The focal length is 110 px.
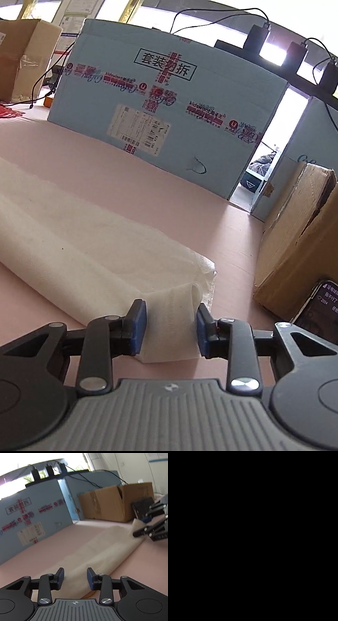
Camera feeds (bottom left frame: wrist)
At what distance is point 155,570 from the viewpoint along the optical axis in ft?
0.463

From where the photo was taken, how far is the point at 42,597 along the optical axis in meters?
0.058

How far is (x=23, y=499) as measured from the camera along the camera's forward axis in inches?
16.56

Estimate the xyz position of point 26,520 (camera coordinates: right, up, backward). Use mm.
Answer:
(-270, 83, -445)

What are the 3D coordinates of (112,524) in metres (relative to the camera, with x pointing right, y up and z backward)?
(0.112, 0.051, -0.405)

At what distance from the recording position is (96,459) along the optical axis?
171.0cm

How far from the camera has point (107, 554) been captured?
0.708 ft

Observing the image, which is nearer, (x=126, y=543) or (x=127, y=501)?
(x=126, y=543)

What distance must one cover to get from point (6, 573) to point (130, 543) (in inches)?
15.97

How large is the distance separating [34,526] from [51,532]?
0.097 meters

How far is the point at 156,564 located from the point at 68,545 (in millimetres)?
269

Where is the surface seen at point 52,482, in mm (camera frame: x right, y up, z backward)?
(-158, 292, -489)

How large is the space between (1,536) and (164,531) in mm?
572

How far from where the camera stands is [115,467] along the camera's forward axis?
76.24 inches

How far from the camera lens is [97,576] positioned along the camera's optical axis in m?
0.105

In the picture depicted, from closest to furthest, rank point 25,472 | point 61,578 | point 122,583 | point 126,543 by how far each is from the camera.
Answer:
point 122,583 → point 61,578 → point 126,543 → point 25,472

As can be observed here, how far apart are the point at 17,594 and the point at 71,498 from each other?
1.914 feet

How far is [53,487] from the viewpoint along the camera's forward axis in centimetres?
49.6

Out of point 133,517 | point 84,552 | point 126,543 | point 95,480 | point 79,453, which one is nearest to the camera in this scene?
point 126,543

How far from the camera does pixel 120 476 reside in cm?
197.1

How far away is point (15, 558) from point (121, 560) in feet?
1.403

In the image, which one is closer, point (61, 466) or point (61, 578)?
point (61, 578)

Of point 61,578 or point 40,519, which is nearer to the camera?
point 61,578
